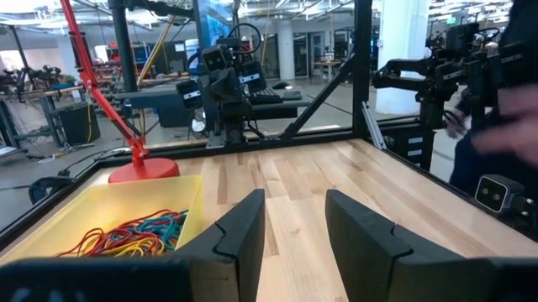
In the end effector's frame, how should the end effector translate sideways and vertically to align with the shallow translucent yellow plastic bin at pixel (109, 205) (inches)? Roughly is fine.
9 inches left, 6 inches down
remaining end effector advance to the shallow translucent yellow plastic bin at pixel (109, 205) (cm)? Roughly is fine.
24 centimetres
